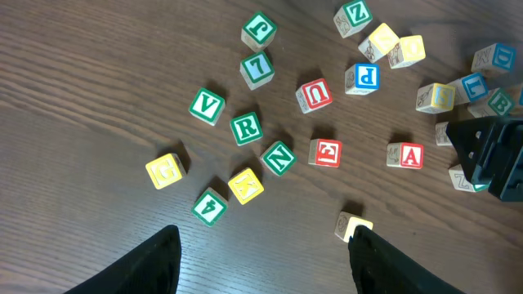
Determine how far the end effector tips are from the yellow block at column 384, row 37. I need it in centimetres. Digits only.
31.5

From the fingertips, how far forward (along the gripper axis) is the red-faced block at column 324, row 148, in centimetres? Digits only.
20.3

I want to know the distance between the gripper fingertips and the yellow cube at column 166, row 170. I need it in centimetres. Digits only.
21.6

need to line the fingers up with the red-faced block at column 324, row 148, which way, left or right?
right

